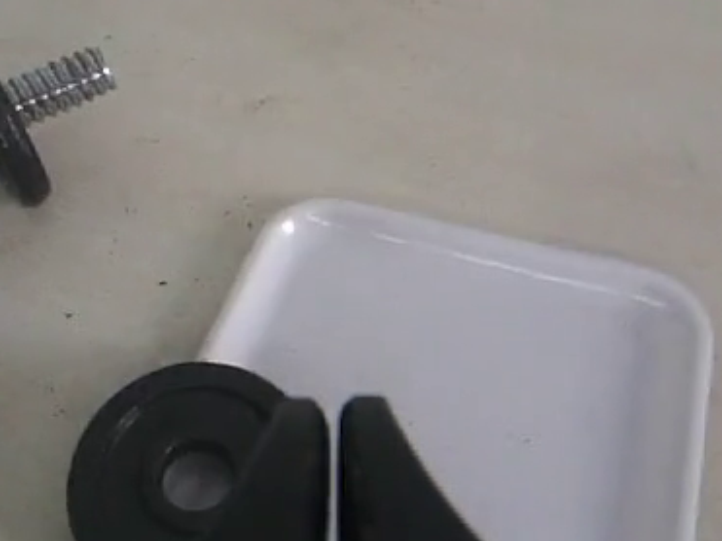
A person stands in front of the camera, facing it. Which of their hands, right or left, is farther from the tray at column 505, row 384? Answer: Right
From the middle of the image, which direction, left or right, should a sideways sweep go so that it reaches the border having never met the black plate at column 125, row 493? Answer: Right
